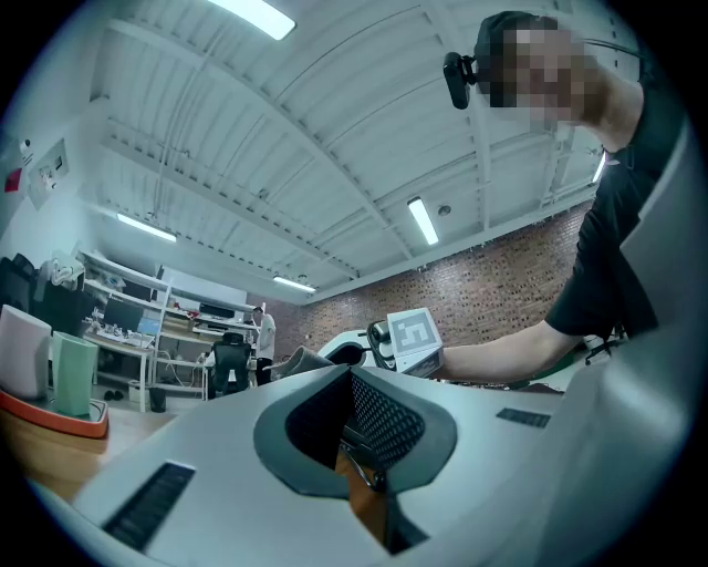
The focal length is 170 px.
What is the direct line distance between the surface at x=482, y=256 and the cloth seen at x=290, y=362?
The straight-line distance between the surface at x=482, y=256 and the cloth seen at x=290, y=362 is 391 centimetres.

Nearer to camera: the surface at x=288, y=347, or the surface at x=267, y=259?
In the comparison between the surface at x=288, y=347 and the surface at x=267, y=259, the closer to the camera is the surface at x=267, y=259.

